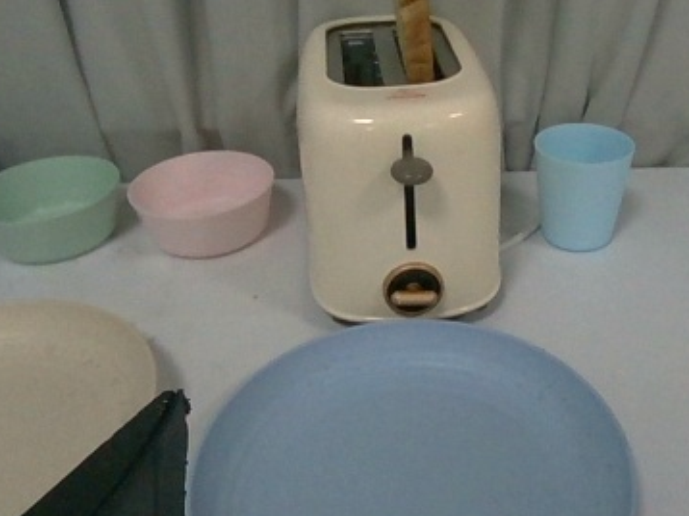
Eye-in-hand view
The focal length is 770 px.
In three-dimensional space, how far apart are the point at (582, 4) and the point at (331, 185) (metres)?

0.290 m

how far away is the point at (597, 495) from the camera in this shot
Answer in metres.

0.386 m

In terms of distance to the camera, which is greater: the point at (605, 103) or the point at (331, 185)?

the point at (605, 103)

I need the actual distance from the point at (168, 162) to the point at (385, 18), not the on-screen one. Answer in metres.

0.227 m

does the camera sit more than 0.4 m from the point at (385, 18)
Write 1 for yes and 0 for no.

1

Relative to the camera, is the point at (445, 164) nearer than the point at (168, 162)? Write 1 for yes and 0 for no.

1

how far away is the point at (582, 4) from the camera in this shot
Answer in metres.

0.604 m

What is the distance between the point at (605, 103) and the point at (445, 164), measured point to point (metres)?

0.279 m

